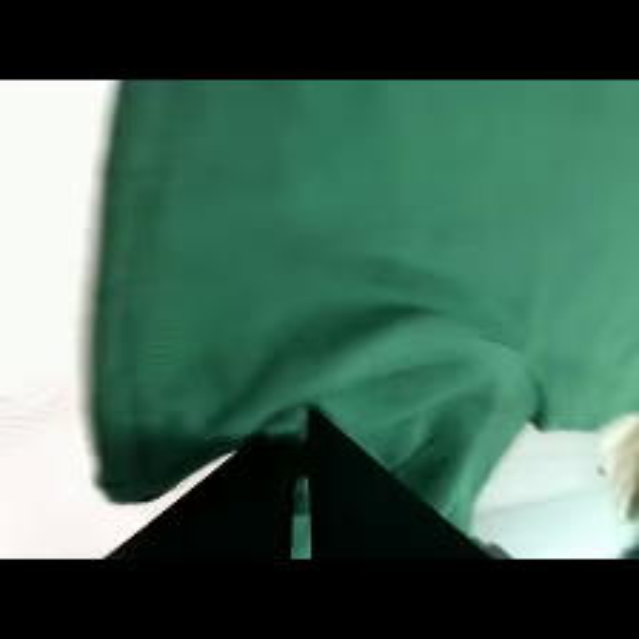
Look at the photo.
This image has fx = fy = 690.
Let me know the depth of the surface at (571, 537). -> Estimated at 0.484 meters.
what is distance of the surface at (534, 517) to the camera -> Its depth is about 0.431 meters.
